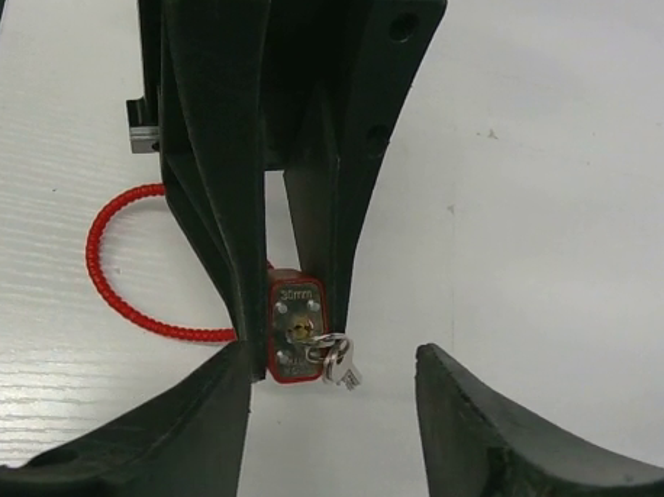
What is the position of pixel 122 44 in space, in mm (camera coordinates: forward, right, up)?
(284, -103, 100)

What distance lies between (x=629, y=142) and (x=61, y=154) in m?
0.354

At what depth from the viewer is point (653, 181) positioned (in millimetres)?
389

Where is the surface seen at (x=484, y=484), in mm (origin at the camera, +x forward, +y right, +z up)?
(72, 20, -31)

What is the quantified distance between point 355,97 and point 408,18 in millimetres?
23

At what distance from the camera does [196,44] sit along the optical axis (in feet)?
0.423

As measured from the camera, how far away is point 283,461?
0.253 meters

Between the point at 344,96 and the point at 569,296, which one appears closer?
the point at 344,96

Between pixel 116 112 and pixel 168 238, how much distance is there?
0.066 meters

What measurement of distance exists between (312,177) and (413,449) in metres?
0.162

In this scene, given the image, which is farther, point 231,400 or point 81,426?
point 81,426

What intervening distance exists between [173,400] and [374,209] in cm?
21.9

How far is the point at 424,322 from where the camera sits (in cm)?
29.8

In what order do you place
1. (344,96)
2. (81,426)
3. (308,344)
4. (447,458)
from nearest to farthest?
1. (447,458)
2. (344,96)
3. (308,344)
4. (81,426)

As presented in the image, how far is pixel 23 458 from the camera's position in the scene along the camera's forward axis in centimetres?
22.0

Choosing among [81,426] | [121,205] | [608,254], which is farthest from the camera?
[608,254]

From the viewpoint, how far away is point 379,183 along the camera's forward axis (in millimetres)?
313

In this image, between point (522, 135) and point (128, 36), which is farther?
point (522, 135)

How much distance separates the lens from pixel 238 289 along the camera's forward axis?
16.9 centimetres

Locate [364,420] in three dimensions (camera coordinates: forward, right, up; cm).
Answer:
(27.2, 1.6, -8.4)

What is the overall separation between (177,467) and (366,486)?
207mm

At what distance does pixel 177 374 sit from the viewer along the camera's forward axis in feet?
0.816

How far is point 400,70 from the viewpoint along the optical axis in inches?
5.90
